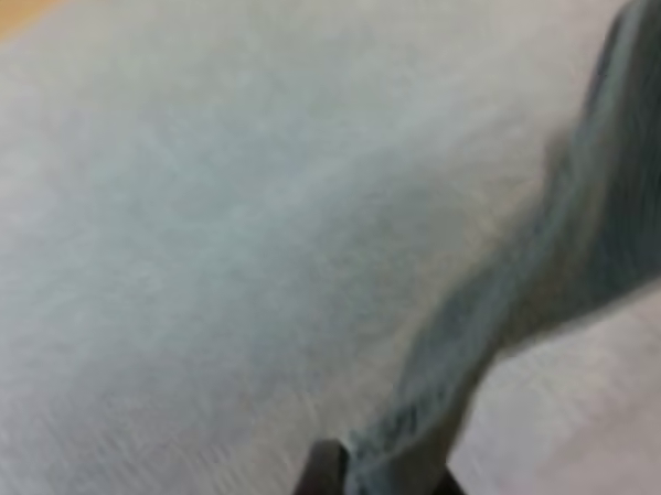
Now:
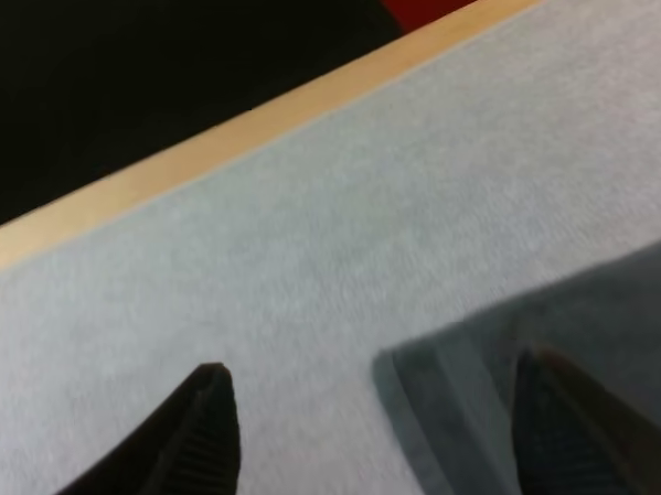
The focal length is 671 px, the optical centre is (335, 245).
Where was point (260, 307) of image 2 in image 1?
out of view
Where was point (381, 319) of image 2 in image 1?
[114, 168]
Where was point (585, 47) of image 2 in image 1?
out of view
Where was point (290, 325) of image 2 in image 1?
[23, 186]
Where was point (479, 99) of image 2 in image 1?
out of view
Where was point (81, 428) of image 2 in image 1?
out of view
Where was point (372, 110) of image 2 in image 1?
out of view
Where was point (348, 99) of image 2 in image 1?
out of view
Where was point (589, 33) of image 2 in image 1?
out of view
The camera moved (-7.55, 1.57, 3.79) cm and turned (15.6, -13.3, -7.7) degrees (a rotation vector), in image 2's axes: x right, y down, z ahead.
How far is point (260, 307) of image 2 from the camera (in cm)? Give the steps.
Same point in image 1: out of view, so can't triangulate
Depth by eye ~ 49.6 cm
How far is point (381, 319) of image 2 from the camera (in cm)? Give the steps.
Same point in image 1: (114, 168)
Lens distortion: small
With the camera's turn undone = (114, 168) rotated by (-15.6, 13.3, 7.7) degrees = (277, 334)
Disparity in x = 277 - 381 = -104 px
Pixels from centre = 277 - 335 = -58 px
Depth = (focal length * move right - pixels from centre * move ahead) / disparity = (671 * (-7.55) - (-58) * 3.79) / (-104) = (-5066.05 - (-219.82)) / (-104) = -4846.23 / (-104) = 46.6 cm
